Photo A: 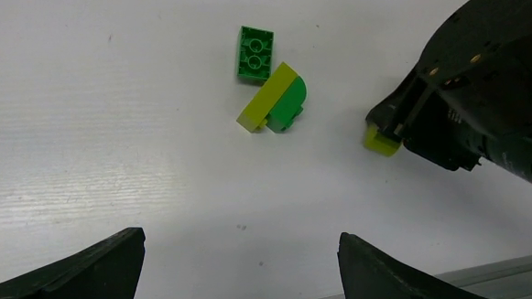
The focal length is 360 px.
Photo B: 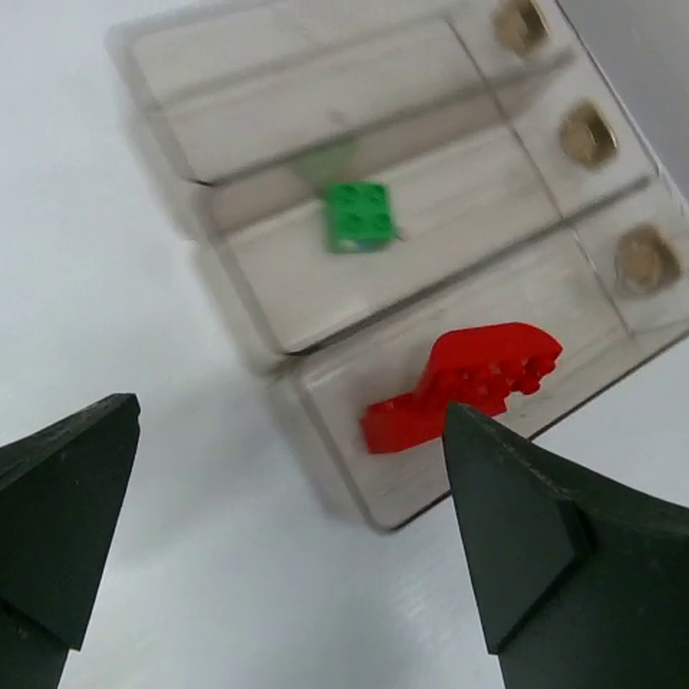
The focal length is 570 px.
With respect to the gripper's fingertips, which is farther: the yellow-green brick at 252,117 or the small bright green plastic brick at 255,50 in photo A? the small bright green plastic brick
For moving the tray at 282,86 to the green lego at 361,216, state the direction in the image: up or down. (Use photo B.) down
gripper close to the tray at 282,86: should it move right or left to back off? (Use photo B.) right
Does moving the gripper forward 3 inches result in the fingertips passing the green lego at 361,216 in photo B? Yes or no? no
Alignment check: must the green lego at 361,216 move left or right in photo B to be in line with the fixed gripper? left
